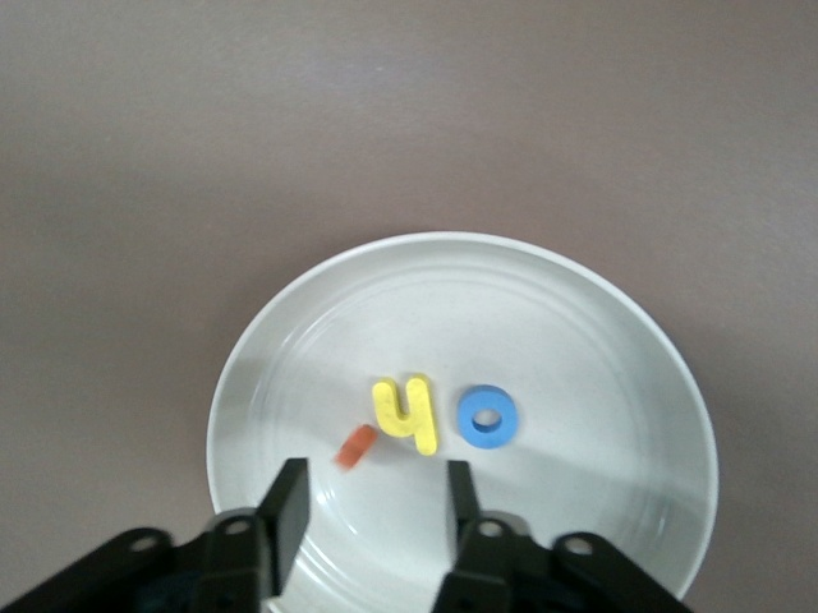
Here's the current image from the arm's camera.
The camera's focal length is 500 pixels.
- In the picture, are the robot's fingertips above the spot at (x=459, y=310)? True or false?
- False.
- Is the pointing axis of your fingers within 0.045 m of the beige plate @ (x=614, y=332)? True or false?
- False.
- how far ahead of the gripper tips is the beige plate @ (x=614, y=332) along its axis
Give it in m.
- Around 0.025 m.
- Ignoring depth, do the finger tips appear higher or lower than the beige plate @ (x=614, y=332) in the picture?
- Lower.
